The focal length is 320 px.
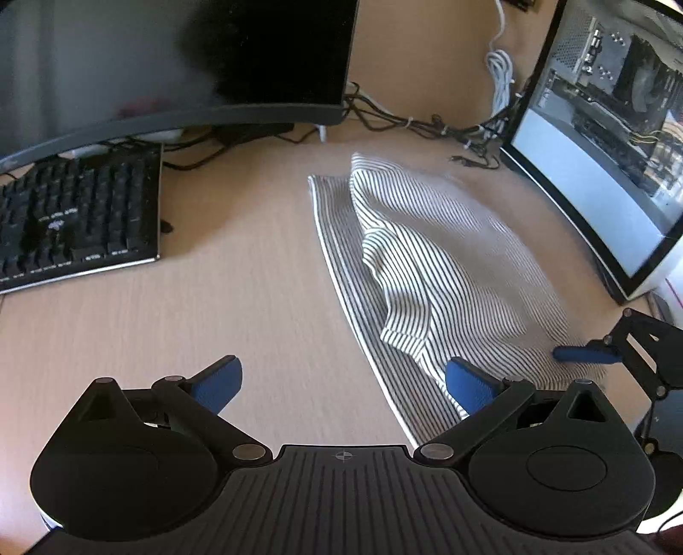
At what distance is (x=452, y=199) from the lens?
30.0 centimetres

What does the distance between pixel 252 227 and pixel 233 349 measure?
128 millimetres

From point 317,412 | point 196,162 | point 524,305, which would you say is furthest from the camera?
point 196,162

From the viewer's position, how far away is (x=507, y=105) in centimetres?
48.1

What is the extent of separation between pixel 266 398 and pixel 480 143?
1.800 ft

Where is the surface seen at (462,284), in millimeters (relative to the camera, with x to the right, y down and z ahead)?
(89, -2, 229)

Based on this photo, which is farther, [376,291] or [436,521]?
[376,291]

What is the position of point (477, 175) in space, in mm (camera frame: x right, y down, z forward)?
(209, -173, 452)

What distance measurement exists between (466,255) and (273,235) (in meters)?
0.17

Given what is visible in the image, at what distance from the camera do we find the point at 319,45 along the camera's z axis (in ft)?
0.71

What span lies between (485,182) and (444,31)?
0.872ft

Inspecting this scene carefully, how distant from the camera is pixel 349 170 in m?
0.39

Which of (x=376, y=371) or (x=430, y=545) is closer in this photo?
(x=430, y=545)

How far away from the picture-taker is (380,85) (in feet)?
1.46

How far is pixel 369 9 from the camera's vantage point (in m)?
0.34

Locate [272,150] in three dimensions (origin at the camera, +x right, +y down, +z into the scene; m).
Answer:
(-0.091, -0.179, 0.390)

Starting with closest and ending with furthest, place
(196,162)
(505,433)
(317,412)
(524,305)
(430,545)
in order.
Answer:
1. (430,545)
2. (505,433)
3. (317,412)
4. (524,305)
5. (196,162)

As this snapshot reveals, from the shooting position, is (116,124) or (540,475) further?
(116,124)

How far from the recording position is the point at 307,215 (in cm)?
31.6

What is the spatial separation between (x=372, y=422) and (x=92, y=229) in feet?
0.91

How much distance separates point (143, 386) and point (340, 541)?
199 mm

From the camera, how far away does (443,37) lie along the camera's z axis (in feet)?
1.28

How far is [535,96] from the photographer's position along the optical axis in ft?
1.35
